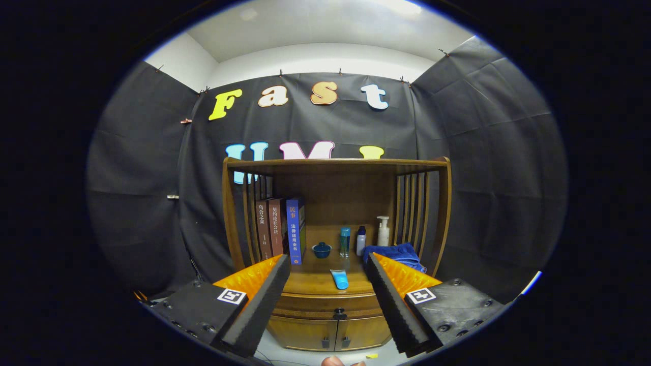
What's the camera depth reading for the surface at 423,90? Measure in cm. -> The z-distance from the camera to the surface at 423,90 is 93.6 cm.
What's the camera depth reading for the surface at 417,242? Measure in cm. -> The z-distance from the camera to the surface at 417,242 is 48.9 cm.
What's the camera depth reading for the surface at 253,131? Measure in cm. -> The z-distance from the camera to the surface at 253,131 is 98.9 cm.
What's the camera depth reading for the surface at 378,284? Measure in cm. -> The z-distance from the camera to the surface at 378,284 is 9.9 cm.
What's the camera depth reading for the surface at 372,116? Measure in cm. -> The z-distance from the camera to the surface at 372,116 is 101.9 cm.
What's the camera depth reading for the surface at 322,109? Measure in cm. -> The z-distance from the camera to the surface at 322,109 is 101.4 cm.
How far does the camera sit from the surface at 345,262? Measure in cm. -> The surface at 345,262 lies at roughly 54.7 cm from the camera.
